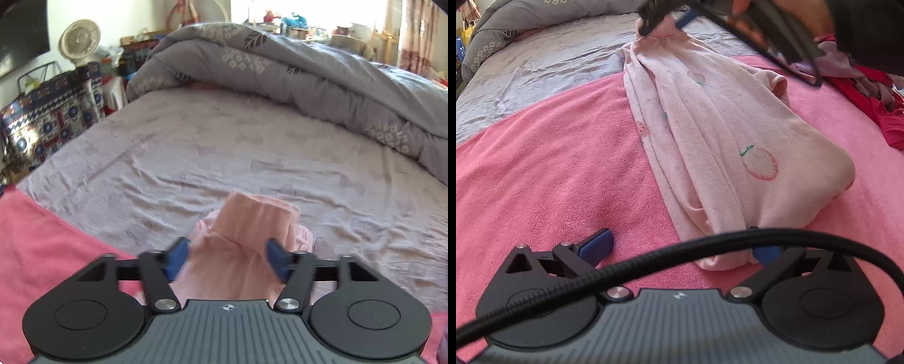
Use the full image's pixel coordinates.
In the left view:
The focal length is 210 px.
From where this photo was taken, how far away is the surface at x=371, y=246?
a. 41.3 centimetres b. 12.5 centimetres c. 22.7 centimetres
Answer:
c
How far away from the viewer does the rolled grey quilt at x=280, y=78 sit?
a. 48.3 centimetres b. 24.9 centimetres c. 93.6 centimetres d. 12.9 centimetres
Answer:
a
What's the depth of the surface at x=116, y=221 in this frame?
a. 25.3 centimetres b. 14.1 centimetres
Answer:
a
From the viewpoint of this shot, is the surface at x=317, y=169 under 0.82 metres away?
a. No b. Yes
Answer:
b
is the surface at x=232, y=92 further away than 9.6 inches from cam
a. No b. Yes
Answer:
b
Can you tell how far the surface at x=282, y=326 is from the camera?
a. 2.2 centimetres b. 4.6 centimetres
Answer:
b
